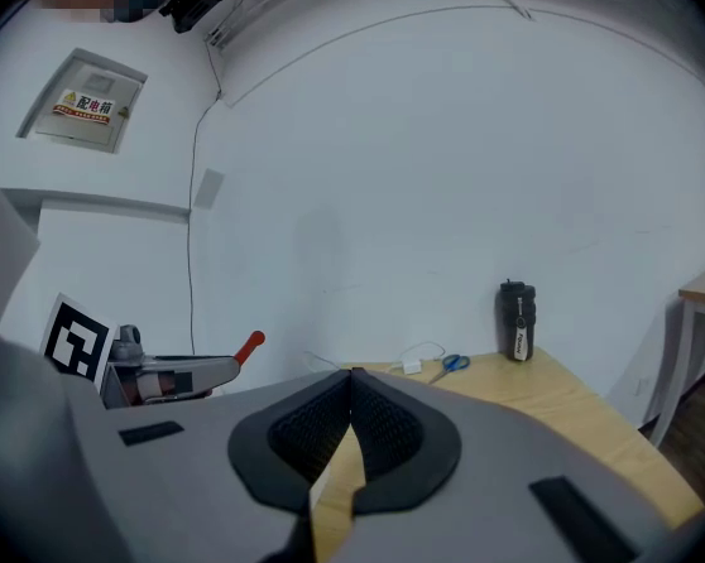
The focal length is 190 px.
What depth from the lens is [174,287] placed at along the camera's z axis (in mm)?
648

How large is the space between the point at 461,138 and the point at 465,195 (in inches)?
6.96

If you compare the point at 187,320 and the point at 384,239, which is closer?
the point at 384,239

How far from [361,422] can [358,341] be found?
1.652ft

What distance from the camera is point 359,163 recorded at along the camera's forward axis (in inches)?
20.95

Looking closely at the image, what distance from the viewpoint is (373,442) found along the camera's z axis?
0.260ft

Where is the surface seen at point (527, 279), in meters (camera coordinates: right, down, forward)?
(0.460, -0.002, 0.400)

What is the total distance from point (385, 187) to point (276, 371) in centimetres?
78.7

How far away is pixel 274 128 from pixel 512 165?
34.39 inches

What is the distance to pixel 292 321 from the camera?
2.170 feet

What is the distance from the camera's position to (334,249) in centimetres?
58.4

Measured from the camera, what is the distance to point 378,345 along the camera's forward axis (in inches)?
22.02

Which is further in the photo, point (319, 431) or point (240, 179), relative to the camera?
point (240, 179)

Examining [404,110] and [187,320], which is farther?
[187,320]

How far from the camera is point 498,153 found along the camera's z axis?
38.9 centimetres

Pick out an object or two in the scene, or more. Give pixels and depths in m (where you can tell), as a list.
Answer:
- white wall panel [82, 102]
- black bottle [517, 321]: 0.354 m

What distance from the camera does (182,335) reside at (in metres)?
0.646

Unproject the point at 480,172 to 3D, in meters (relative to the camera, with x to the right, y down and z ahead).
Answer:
(0.347, -0.294, 0.416)
